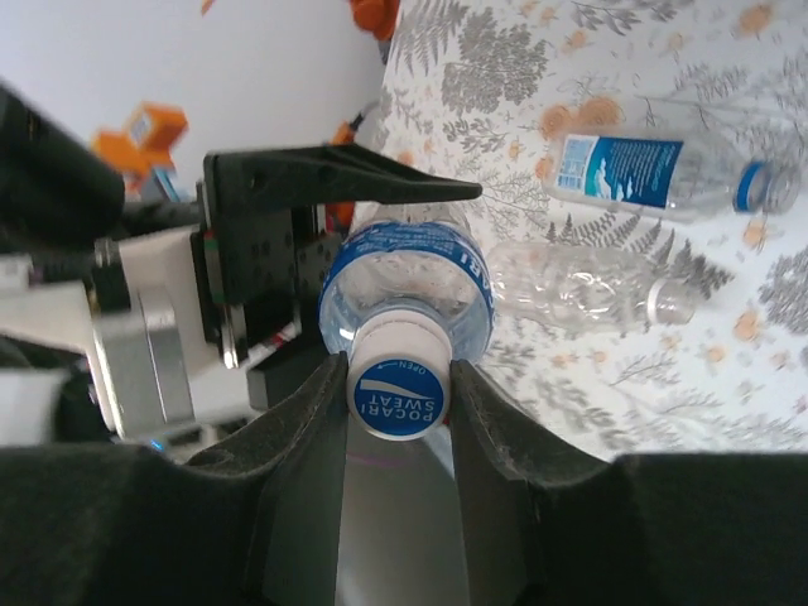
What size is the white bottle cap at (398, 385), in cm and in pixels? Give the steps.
Actual size ≈ 3.7 cm
Opposite edges: (397, 440), (401, 310)
Apparent size = √((401 − 397)² + (440 − 310)²) = 130 px
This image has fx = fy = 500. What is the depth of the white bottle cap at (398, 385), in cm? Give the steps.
Distance from the camera = focal length × actual size ÷ apparent size = 500 × 3.7 ÷ 130 = 14.2 cm
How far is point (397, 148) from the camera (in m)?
0.653
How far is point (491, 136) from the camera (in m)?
0.503
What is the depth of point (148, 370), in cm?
15.5
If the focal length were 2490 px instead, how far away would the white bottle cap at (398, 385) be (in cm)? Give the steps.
Distance from the camera = focal length × actual size ÷ apparent size = 2490 × 3.7 ÷ 130 = 70.9 cm
